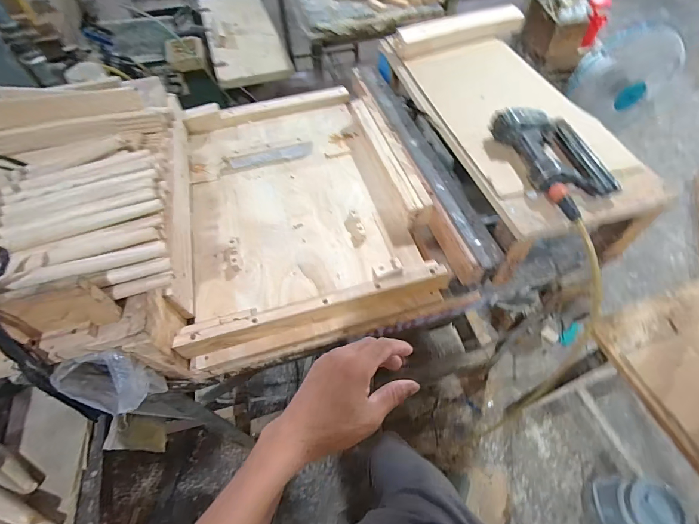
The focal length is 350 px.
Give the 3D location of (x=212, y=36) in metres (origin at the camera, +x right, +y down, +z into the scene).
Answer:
(-0.659, -1.083, 1.650)

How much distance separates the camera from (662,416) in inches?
25.66

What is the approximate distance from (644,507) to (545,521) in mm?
325

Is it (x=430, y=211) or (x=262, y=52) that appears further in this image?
(x=262, y=52)

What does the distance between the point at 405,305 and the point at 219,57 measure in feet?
5.049

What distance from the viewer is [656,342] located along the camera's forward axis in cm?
72.9

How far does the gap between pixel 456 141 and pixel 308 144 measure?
1.388ft

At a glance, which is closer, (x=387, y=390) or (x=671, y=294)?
(x=387, y=390)

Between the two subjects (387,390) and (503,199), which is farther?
(503,199)

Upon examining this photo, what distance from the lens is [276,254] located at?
78.2 centimetres

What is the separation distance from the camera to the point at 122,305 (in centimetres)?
55.0

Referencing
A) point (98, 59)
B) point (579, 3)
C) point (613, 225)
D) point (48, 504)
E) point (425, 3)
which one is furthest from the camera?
point (579, 3)

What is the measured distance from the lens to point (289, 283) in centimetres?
73.9

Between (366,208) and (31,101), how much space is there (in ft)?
2.450

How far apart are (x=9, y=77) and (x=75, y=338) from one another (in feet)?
3.403

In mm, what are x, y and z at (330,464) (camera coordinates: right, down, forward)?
(-69, 757, 1305)

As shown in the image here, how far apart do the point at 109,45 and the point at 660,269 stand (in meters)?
2.684

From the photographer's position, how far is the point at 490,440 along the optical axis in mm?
1322

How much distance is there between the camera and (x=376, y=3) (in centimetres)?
139.8

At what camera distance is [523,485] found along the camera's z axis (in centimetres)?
125.3

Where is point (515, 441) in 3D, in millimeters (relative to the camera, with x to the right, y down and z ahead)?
(636, 688, 1326)

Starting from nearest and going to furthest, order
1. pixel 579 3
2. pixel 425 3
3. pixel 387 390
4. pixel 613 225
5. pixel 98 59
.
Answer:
pixel 387 390 < pixel 613 225 < pixel 98 59 < pixel 425 3 < pixel 579 3

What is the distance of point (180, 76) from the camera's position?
1.622m
